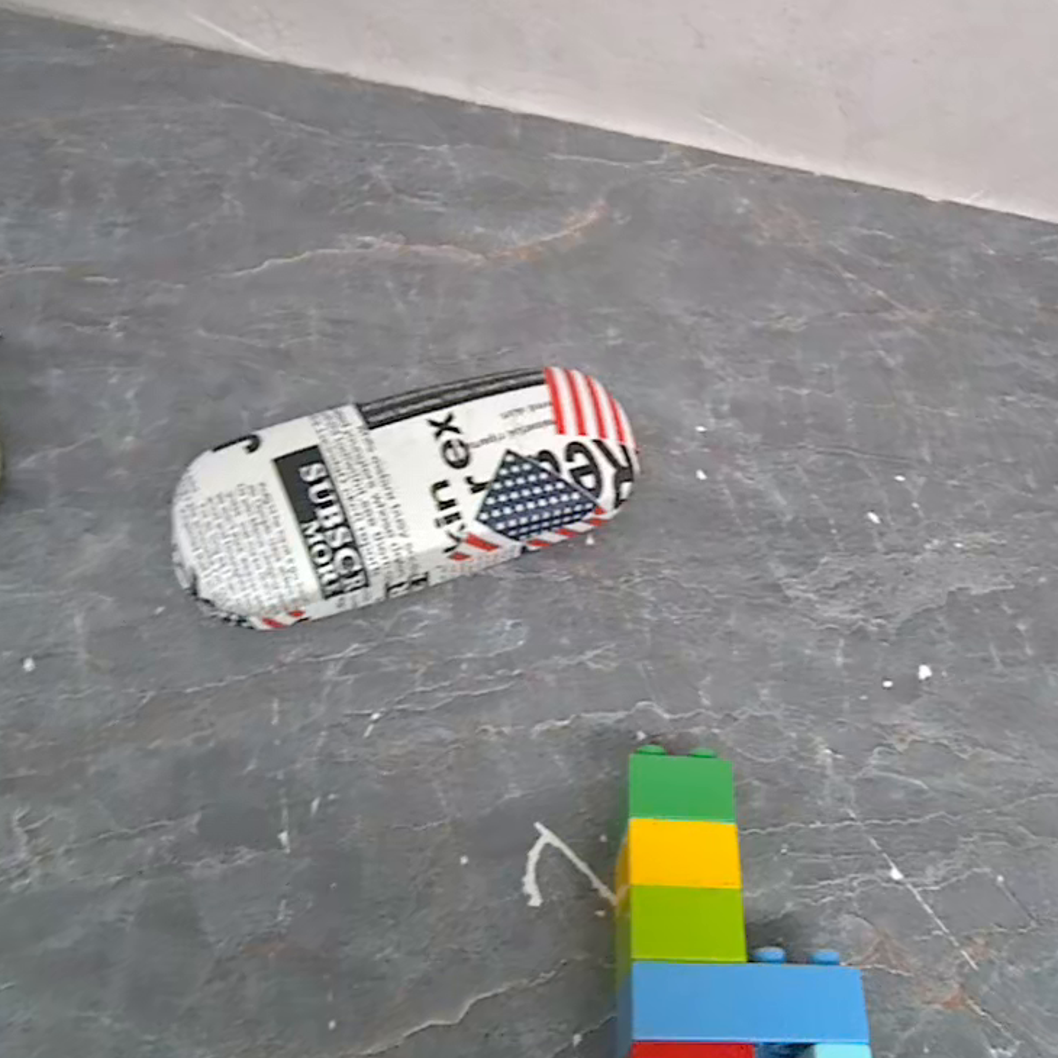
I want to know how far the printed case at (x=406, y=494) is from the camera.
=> 12.5 inches.
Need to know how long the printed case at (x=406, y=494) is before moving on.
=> 6.3 inches.
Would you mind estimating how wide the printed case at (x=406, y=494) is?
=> 2.4 inches.
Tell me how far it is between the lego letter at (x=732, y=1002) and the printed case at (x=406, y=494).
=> 7.1 inches.
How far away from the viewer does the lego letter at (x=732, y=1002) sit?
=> 10.0 inches.
